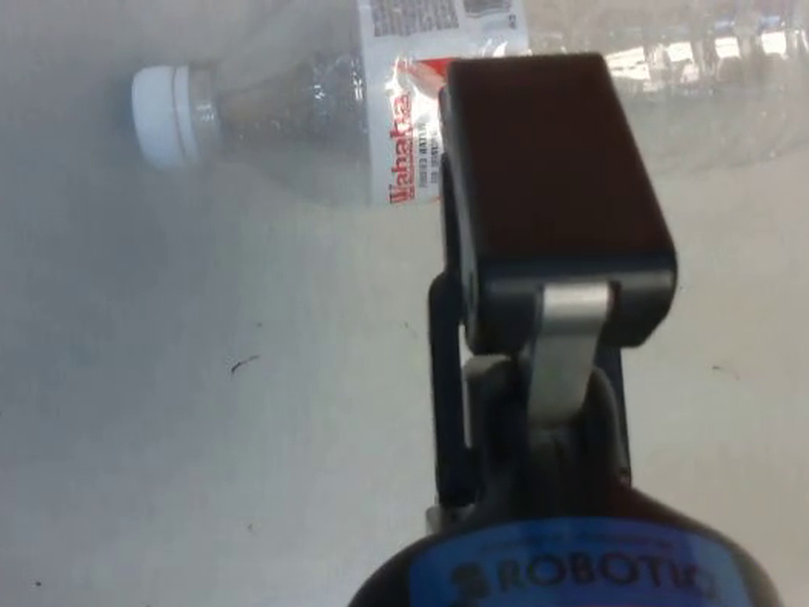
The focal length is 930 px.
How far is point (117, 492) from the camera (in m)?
0.489
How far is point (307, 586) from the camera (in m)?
0.560
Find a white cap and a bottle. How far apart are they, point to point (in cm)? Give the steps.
White cap: pixel (161, 88), depth ≈ 29.4 cm
Bottle: pixel (324, 100), depth ≈ 28.0 cm
Gap across the image ≈ 5.2 cm
Depth gap = 29.4 - 28.0 = 1.4 cm
Distance = √(gap across the image² + depth gap²) = √(5.2² + 1.4²) = 5.4 cm
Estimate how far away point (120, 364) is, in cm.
42.5
